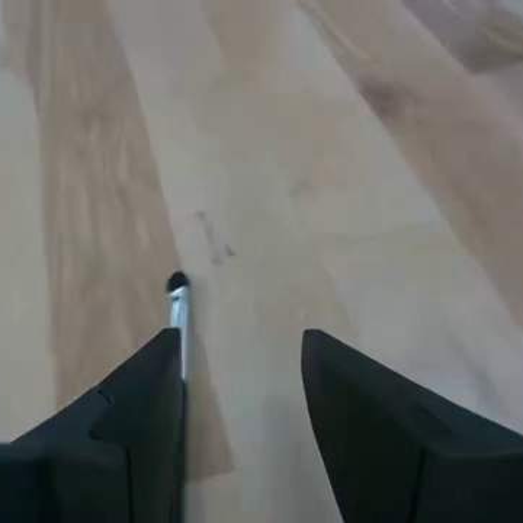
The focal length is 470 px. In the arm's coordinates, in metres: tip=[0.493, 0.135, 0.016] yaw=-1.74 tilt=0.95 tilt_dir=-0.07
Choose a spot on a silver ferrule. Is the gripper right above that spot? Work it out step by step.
Silver ferrule: pixel (182, 295)
Where the gripper would land: (249, 381)
Offset right in the picture ~ -0.019 m
Offset up in the picture ~ 0.029 m
Picture right, in the arm's axes = (cos(yaw), sin(yaw)) = (cos(-1.74), sin(-1.74)) = (-0.168, -0.986)
Picture up, in the arm's axes = (-sin(yaw), cos(yaw)) = (0.986, -0.168)
Move = offset right * picture right + offset up * picture up = -0.019 * (-0.168, -0.986) + 0.029 * (0.986, -0.168) = (0.032, 0.014) m
Target = tip + move = (0.493, 0.135) + (0.032, 0.014) = (0.525, 0.149) m
Distance to move = sqrt(0.032**2 + 0.014**2) = 0.035 m
Lined up (within 0.02 m)? 0.035 >= 0.02, so no
